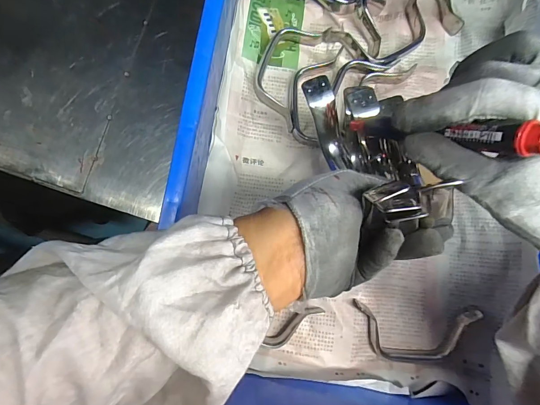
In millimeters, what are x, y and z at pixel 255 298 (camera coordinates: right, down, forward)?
(-8, 52, 188)

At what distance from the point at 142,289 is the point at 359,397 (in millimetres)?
272

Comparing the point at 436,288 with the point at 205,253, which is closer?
the point at 205,253

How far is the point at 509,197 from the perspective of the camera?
187mm

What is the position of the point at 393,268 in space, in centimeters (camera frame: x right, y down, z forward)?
(13.2, 7.2, 38.9)

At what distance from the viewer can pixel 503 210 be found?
0.629ft

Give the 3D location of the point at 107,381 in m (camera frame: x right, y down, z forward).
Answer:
(-0.082, 0.090, 0.171)

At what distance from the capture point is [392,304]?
1.263 ft

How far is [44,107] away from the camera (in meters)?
0.432

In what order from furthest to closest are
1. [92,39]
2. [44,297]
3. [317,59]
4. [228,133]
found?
[92,39]
[317,59]
[228,133]
[44,297]

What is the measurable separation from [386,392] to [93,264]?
0.987 feet

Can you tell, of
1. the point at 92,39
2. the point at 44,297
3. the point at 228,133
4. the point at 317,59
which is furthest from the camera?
the point at 92,39

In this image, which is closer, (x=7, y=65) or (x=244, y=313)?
(x=244, y=313)

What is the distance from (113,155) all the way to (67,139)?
6.2cm

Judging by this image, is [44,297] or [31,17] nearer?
[44,297]

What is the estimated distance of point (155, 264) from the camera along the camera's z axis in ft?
0.562

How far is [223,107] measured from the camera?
362mm

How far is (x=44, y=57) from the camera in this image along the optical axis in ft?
1.435

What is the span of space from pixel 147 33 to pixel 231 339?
434 millimetres

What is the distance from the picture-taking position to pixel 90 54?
446 mm

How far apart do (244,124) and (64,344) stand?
0.898ft

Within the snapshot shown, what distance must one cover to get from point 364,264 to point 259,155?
0.190 metres

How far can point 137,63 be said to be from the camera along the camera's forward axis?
455 mm
